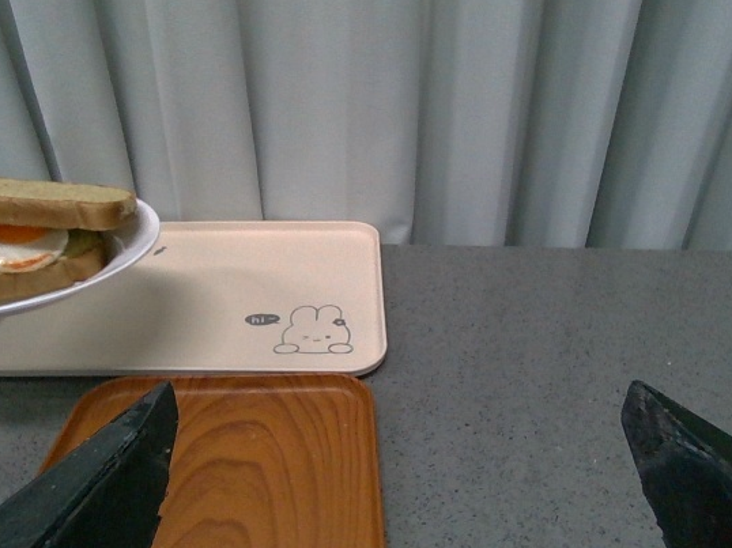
Tell me how far it is between pixel (534, 89) and pixel (135, 331). Answer in cm.
That's roughly 47.2cm.

Tell me how far it is between pixel (135, 176) and pixel (493, 467). Answer in cm.
That's roughly 50.6cm.

Tell me how far it is between pixel (691, 385) and pixel (79, 536). Answer in cm.
That's roughly 48.2cm.

Which is at a greater distance from the camera, pixel (452, 533) or pixel (135, 176)?
Pixel (135, 176) lies farther out.

Tell me the distance between the camera and pixel (493, 467). Answer in cm.
I'd say 37.0cm.

From the camera's point of view, is pixel (691, 385) or pixel (79, 536) farther away?
Pixel (691, 385).

